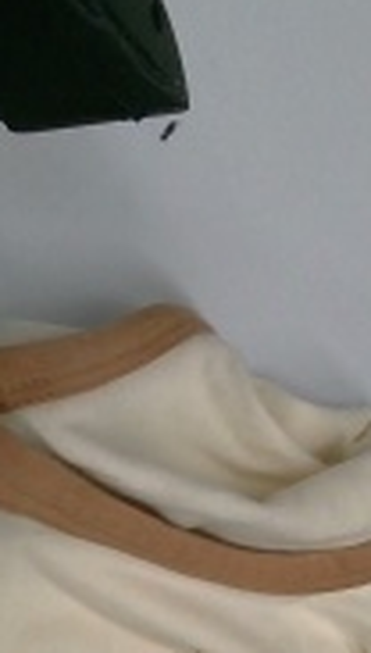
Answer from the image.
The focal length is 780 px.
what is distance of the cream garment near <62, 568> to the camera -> 6.3in.
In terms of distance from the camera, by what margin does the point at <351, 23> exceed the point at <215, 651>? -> 1.8in.
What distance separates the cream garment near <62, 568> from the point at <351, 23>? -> 6.5in.
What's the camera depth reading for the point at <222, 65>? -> 7.9in.
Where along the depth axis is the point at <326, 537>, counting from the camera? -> 7.3in.
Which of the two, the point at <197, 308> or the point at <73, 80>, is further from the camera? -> The point at <197, 308>.
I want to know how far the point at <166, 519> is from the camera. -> 6.4in.
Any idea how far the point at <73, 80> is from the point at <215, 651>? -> 5.6in.
